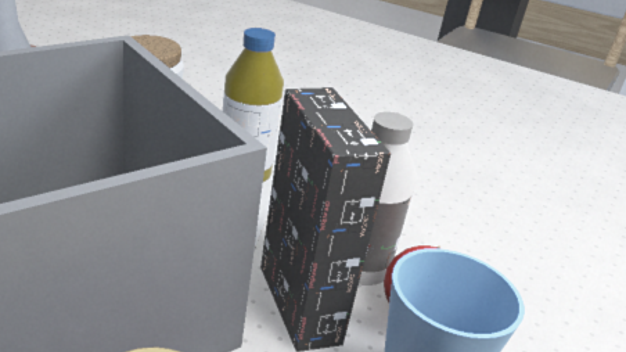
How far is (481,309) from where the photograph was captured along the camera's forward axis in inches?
17.55

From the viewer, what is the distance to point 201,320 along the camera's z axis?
1.361 feet

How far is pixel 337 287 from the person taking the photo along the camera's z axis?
17.46 inches

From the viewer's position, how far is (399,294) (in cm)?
39.9

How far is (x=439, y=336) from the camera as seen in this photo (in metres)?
0.38

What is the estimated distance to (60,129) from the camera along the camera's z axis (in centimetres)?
48.7

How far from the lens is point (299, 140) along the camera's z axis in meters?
0.43

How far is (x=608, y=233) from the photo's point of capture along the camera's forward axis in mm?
675

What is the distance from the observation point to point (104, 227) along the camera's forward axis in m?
0.32
